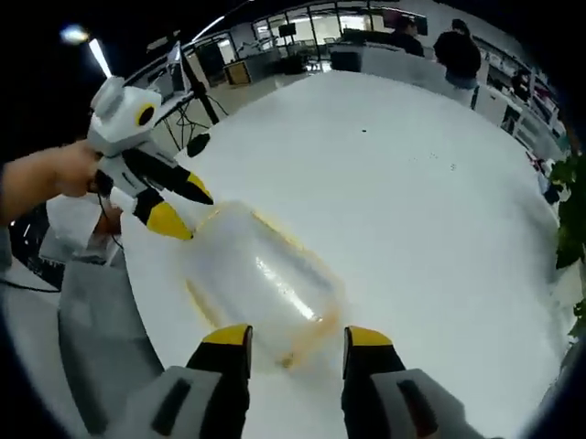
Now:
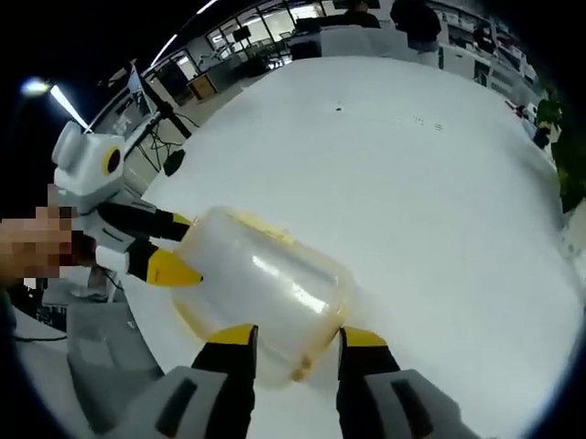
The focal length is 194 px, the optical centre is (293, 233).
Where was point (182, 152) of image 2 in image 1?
[207, 136]
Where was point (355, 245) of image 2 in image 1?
[350, 260]
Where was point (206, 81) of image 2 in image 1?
[242, 69]
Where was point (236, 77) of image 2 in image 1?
[273, 71]
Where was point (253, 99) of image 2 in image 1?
[285, 99]
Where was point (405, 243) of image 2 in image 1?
[395, 268]
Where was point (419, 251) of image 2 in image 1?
[406, 278]
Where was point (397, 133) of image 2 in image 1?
[413, 166]
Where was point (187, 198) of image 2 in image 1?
[204, 181]
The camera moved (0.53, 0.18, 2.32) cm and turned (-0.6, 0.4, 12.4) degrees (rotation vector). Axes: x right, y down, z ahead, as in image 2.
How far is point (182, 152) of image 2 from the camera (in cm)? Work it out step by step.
Match in image 1: (207, 136)
Lens distortion: too large to triangulate
Estimated depth ≈ 47.8 cm
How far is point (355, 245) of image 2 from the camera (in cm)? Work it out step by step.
Match in image 1: (350, 260)
Lens distortion: small
Corrected for the turn = (350, 260) rotated by (0.6, -0.4, -12.4) degrees = (353, 245)
Parallax in x = 353 - 355 = -2 px, too small to triangulate
Estimated depth ≈ 20.8 cm
